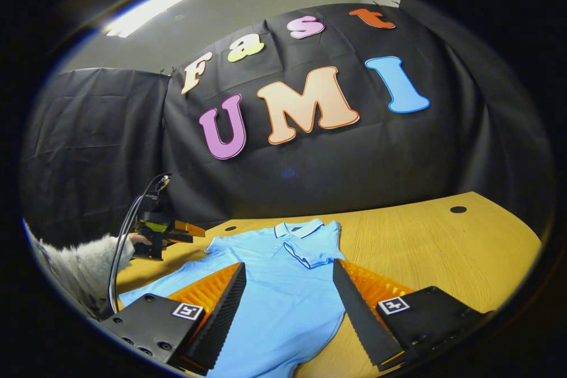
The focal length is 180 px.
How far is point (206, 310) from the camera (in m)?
0.066
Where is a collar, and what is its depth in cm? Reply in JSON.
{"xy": [283, 227], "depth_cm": 59.4}
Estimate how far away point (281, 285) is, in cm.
28.7
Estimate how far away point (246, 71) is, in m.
0.680
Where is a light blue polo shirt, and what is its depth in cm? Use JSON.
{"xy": [290, 311], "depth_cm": 21.1}
